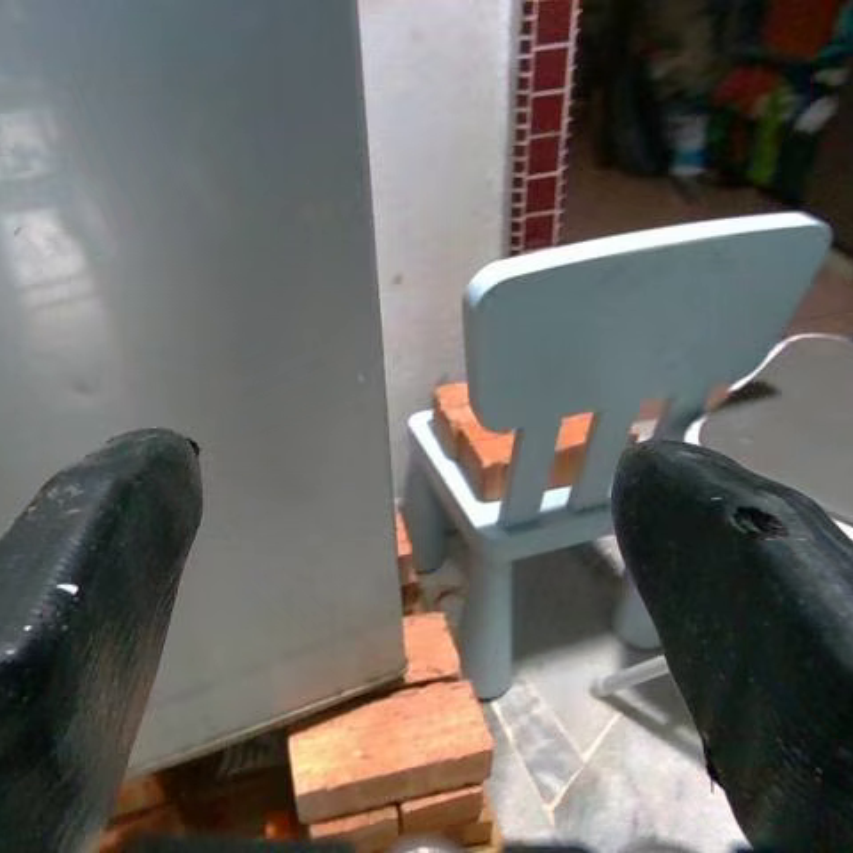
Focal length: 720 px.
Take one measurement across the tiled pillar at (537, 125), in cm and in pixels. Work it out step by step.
Real size ≈ 6.9 cm
Edges: (512, 124), (567, 128)
Size in pixels = √((567 − 512)² + (128 − 124)²) = 55 px
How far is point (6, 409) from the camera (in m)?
0.484
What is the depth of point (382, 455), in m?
0.608
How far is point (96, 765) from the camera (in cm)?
6.9
